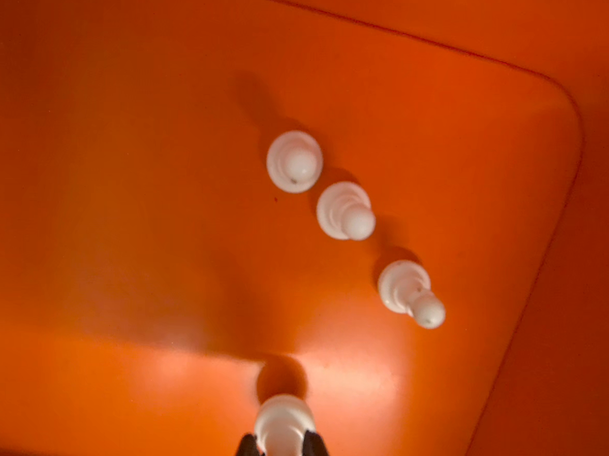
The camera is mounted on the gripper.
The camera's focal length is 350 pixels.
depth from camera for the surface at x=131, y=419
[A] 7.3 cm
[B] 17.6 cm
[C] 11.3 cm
C
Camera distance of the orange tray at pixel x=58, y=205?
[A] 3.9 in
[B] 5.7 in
A
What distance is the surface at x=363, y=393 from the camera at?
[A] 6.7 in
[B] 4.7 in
B
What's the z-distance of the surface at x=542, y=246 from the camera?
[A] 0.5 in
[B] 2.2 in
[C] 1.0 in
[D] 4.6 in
D
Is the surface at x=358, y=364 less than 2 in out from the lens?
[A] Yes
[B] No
B
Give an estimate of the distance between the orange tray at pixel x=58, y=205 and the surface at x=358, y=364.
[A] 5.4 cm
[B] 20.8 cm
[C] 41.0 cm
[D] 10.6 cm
D
